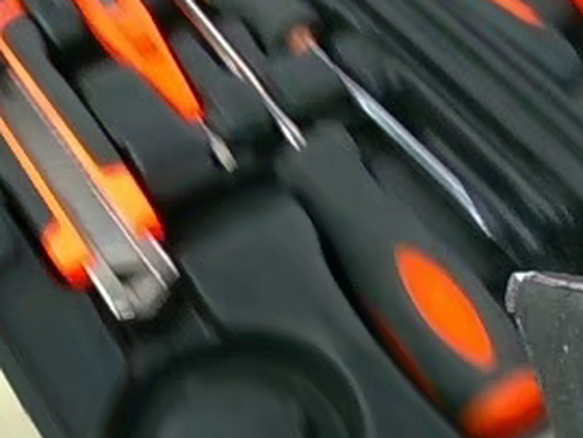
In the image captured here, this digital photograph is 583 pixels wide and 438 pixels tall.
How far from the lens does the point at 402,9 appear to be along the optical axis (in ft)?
0.82

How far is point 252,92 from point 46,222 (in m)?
0.07

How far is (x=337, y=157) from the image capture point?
0.22 metres

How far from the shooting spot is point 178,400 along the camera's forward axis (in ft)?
0.61

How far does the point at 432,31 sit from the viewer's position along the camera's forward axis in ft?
0.80

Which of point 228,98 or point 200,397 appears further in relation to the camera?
point 228,98

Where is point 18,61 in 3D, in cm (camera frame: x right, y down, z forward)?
(-7.8, -4.5, 24.1)

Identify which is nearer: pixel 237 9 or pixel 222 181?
pixel 222 181

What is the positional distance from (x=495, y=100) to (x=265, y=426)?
0.10 m

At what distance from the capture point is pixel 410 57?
243 millimetres

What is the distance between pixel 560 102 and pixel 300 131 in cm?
6.6

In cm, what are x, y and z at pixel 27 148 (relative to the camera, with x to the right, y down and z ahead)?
(-7.0, -1.9, 22.1)

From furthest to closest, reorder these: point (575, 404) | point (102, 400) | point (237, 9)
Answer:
point (237, 9), point (102, 400), point (575, 404)

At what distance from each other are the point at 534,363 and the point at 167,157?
14.4cm

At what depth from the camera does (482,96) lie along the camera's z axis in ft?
0.74

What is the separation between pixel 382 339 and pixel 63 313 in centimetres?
7.4

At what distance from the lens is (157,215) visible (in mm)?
215

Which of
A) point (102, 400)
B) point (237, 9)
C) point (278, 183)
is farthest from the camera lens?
point (237, 9)

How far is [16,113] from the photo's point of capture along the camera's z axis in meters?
0.23

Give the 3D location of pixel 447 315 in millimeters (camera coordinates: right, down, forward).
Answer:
(33, 21, 189)

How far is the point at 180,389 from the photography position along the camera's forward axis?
0.19 metres

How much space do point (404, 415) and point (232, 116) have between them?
0.10 metres

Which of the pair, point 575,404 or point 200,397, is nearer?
point 575,404
